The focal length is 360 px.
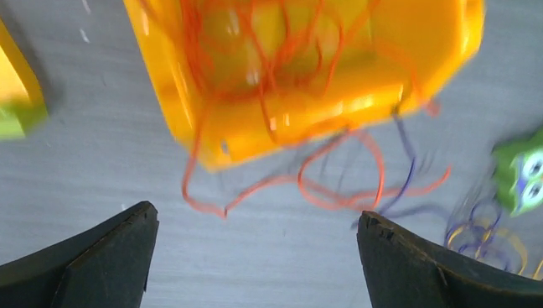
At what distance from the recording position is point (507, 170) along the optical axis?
0.821ft

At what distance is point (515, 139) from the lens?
0.255 meters

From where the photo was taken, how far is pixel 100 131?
0.204 meters

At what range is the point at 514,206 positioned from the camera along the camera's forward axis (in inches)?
10.06

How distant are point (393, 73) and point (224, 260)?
16.6cm

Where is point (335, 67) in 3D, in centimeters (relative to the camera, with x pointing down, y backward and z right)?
(-4.7, -20.0, 3.5)

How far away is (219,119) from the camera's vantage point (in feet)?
0.590

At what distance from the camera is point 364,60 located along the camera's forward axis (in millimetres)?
194

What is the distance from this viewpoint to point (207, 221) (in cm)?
23.9

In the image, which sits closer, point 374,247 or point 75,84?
point 374,247

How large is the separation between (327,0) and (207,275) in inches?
7.68

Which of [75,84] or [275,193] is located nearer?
[75,84]

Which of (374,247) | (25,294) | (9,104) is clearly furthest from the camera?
(9,104)

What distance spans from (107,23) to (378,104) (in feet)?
0.462

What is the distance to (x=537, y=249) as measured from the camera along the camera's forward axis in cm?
30.4

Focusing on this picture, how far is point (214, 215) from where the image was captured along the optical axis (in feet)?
0.781

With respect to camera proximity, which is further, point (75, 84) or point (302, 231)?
point (302, 231)

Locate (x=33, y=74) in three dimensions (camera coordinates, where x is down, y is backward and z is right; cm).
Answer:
(-4.1, -18.5, -12.3)

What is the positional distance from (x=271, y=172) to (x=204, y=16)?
0.328 feet

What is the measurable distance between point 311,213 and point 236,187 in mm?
57

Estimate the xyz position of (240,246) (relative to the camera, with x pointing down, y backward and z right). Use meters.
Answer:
(0.065, -0.252, -0.022)

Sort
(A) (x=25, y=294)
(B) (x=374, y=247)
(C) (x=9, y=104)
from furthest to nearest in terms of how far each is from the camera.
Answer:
(C) (x=9, y=104) > (B) (x=374, y=247) > (A) (x=25, y=294)

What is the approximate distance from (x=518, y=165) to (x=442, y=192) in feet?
0.161
